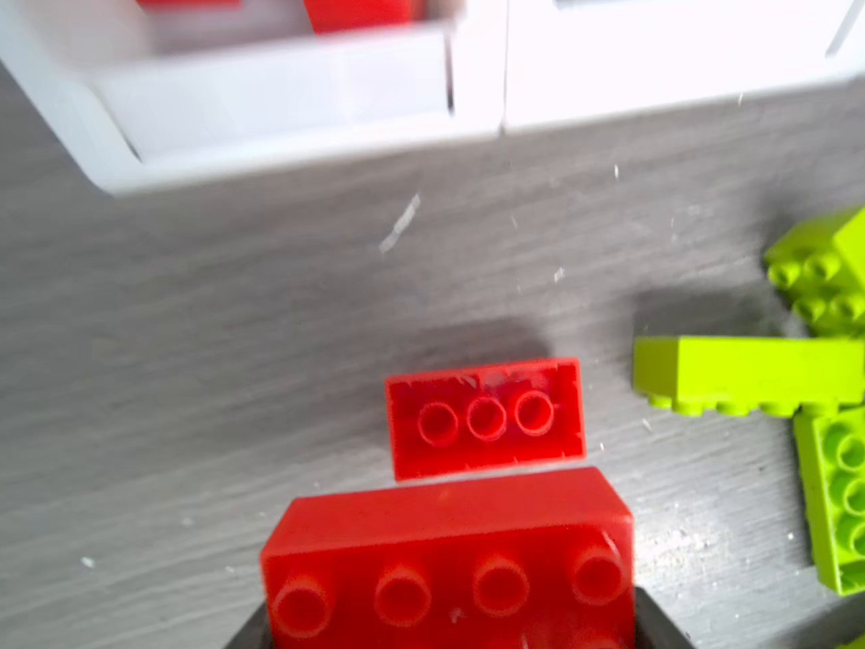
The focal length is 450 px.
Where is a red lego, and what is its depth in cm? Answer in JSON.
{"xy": [444, 591], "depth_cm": 7.5}
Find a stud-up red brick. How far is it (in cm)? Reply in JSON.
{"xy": [350, 0], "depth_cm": 12.2}
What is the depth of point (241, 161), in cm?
13.1
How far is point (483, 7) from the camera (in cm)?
11.2
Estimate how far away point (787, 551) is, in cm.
18.0
